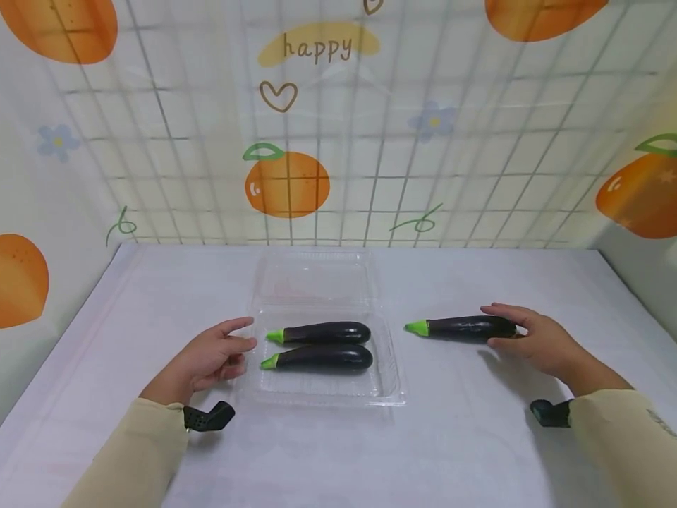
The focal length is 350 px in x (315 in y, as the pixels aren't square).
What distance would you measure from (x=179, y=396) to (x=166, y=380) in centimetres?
2.8

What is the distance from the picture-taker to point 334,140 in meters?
0.575

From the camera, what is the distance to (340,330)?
56.3 centimetres

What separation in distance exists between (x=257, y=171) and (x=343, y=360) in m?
0.381

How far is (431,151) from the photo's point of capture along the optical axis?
0.601m

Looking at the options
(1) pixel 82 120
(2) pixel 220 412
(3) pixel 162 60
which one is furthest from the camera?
(1) pixel 82 120

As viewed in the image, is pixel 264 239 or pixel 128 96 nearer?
pixel 128 96

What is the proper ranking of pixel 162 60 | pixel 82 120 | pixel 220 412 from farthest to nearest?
pixel 82 120
pixel 162 60
pixel 220 412

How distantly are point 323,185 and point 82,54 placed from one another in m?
0.432

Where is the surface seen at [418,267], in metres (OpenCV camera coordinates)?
(0.150, 0.029, 0.709)

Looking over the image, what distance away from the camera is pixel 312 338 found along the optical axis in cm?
55.3

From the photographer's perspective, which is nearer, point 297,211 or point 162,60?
point 162,60

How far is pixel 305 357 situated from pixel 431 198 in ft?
1.274

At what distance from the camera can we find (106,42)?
44.1cm

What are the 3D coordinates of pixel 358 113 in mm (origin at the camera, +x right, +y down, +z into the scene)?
(28, -237, 545)

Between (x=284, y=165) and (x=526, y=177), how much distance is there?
41.1 cm

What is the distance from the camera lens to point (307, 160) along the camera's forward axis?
1.963ft

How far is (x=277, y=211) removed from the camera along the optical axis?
0.687 m

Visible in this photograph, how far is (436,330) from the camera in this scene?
59.1 cm

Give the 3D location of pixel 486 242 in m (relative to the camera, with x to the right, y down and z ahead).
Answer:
(0.295, -0.027, 0.771)

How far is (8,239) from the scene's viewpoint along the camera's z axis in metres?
0.436

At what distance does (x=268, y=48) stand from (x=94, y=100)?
0.300 metres
